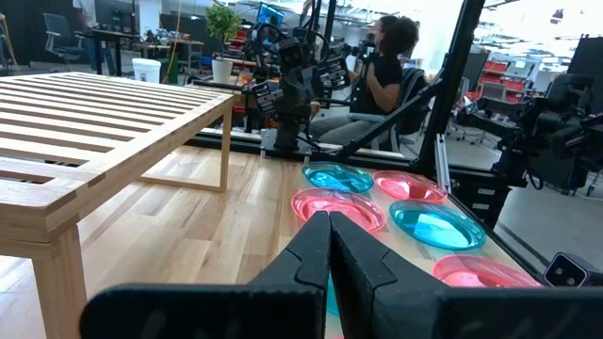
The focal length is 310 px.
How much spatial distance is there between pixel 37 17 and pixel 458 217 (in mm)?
6136

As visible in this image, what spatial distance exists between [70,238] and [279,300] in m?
0.173

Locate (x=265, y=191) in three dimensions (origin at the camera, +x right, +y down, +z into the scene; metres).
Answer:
(-0.071, 0.037, 0.572)

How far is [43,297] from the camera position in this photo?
155 mm

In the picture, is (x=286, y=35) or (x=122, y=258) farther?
(x=286, y=35)

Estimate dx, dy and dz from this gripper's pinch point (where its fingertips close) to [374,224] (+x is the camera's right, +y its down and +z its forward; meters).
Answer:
(0.108, 0.069, 0.397)

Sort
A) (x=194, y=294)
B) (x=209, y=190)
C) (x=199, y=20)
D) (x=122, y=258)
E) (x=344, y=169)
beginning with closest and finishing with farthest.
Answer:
(x=194, y=294)
(x=122, y=258)
(x=209, y=190)
(x=344, y=169)
(x=199, y=20)

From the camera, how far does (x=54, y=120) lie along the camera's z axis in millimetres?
250

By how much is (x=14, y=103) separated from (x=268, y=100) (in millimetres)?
384

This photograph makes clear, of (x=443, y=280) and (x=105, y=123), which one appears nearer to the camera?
(x=105, y=123)

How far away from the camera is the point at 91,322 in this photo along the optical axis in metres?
0.034

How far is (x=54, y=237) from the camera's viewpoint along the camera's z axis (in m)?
0.146

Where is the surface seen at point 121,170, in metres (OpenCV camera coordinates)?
(-0.117, -0.001, 0.195)

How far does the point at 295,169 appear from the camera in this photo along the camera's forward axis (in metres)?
0.699

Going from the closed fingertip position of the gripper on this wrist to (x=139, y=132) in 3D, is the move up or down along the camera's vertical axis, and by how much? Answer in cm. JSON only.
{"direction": "up", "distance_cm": 5.3}

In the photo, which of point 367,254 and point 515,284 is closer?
point 367,254

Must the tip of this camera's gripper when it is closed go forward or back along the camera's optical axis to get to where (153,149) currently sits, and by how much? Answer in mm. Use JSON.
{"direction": "forward", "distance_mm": 128}

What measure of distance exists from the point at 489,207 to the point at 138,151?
89.6 cm

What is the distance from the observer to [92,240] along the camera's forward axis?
0.374 m

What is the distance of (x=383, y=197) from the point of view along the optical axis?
62.4 centimetres

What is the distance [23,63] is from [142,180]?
5.827m

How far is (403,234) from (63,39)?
5.941 meters

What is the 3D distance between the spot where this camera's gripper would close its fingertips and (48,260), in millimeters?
142

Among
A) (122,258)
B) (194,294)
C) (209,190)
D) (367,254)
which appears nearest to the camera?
(194,294)

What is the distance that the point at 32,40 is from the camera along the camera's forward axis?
448.4 centimetres

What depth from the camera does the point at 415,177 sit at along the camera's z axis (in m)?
0.746

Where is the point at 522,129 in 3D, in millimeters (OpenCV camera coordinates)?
(572, -111, 787)
